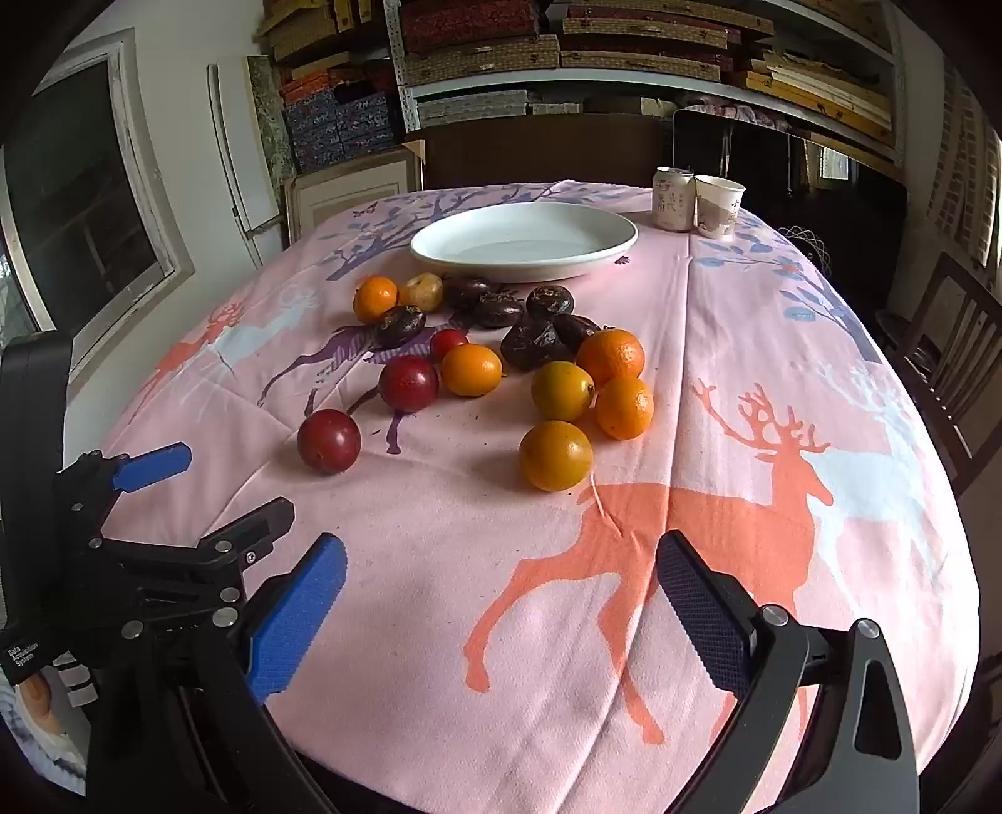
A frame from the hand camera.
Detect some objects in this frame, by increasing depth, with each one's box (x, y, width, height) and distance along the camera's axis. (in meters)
- orange fruit: [519, 421, 74, 71], 0.184 m
- orange fruit: [596, 376, 58, 64], 0.205 m
- orange fruit: [531, 361, 64, 60], 0.219 m
- orange fruit: [576, 329, 69, 59], 0.226 m
- orange fruit: [441, 344, 61, 53], 0.246 m
- dark brown fruit: [500, 319, 63, 52], 0.260 m
- dark brown fruit: [552, 313, 50, 40], 0.263 m
- dark brown fruit: [473, 291, 51, 38], 0.304 m
- dark brown fruit: [525, 284, 49, 36], 0.306 m
- dark brown fruit: [376, 306, 50, 43], 0.307 m
- orange fruit: [353, 276, 45, 47], 0.321 m
- dark brown fruit: [443, 277, 52, 32], 0.322 m
- paper cup: [696, 175, 50, 67], 0.385 m
- white plate: [410, 201, 228, 82], 0.434 m

